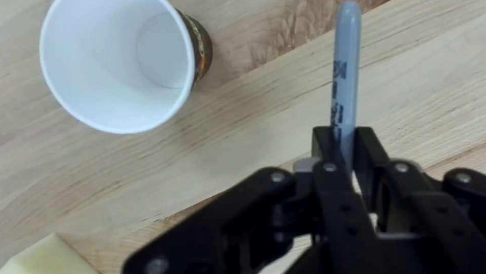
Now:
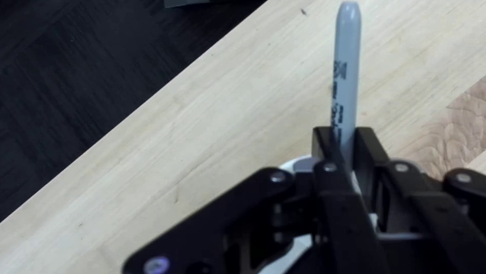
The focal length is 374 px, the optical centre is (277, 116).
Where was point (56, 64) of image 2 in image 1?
out of view
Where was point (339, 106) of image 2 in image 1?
moved
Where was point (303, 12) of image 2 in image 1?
out of view
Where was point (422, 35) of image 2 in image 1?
out of view
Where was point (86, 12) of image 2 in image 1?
out of view
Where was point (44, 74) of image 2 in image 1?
out of view
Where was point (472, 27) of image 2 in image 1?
out of view
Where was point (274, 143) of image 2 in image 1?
out of view
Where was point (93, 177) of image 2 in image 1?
out of view
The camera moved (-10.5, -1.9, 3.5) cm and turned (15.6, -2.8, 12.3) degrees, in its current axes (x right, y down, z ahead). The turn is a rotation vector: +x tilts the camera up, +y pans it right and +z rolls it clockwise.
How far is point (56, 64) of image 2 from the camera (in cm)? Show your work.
Same point in image 1: out of view, so can't triangulate
Estimated depth ≈ 125.5 cm
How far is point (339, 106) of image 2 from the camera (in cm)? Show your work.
Same point in image 1: it moved, so can't triangulate
Estimated depth ≈ 16.6 cm
